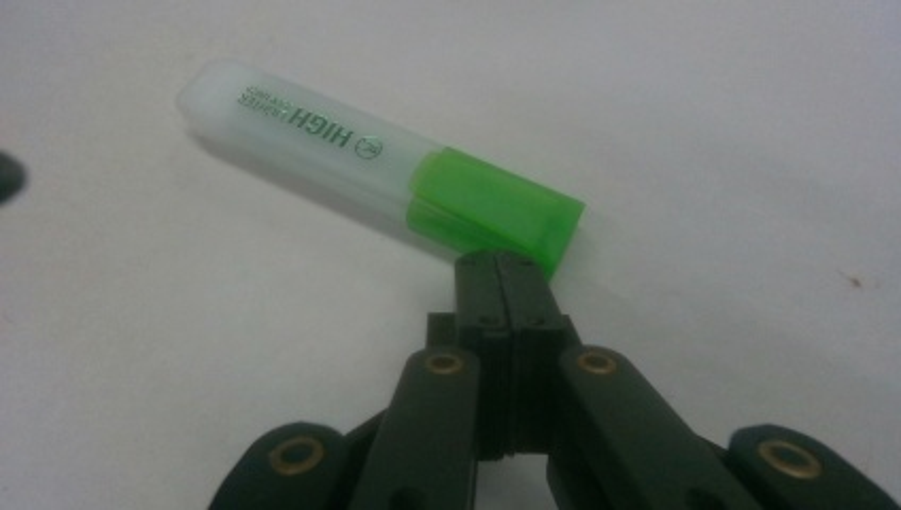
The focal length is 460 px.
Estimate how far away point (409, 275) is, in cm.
12.6
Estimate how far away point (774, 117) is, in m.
0.14
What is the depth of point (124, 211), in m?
0.14
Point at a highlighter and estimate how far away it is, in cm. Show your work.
Position in the image: (468, 205)
Edge pixels: (360, 202), (392, 126)
Span in pixels = sqrt((392 - 360)^2 + (202 - 126)^2) = 82 px
Real span: about 2.3 cm
Depth = focal length * real span / span in pixels = 460 * 2.3 / 82 = 12.9 cm
